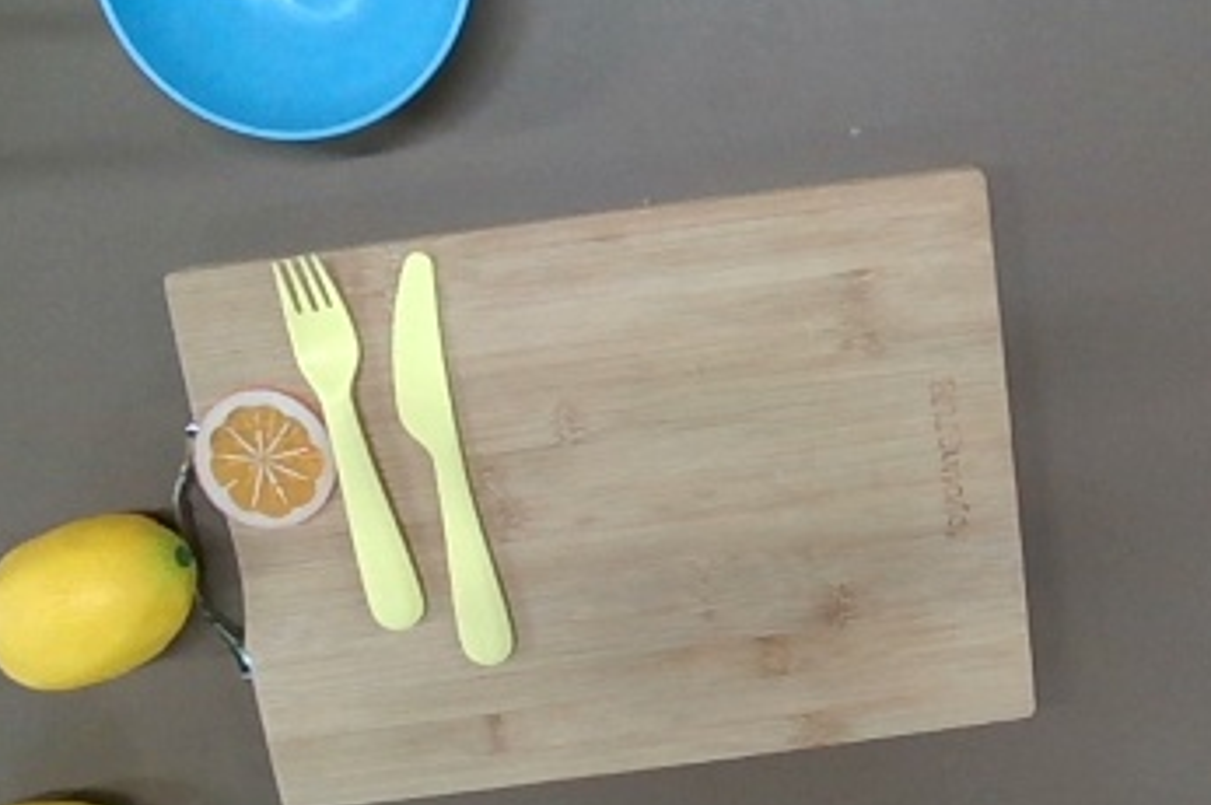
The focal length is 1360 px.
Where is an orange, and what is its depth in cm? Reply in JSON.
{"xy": [264, 463], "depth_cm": 54.8}
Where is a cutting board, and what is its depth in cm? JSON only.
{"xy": [729, 407], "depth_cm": 55.4}
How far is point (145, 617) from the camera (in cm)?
53.0
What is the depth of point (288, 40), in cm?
51.8
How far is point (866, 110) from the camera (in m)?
0.545
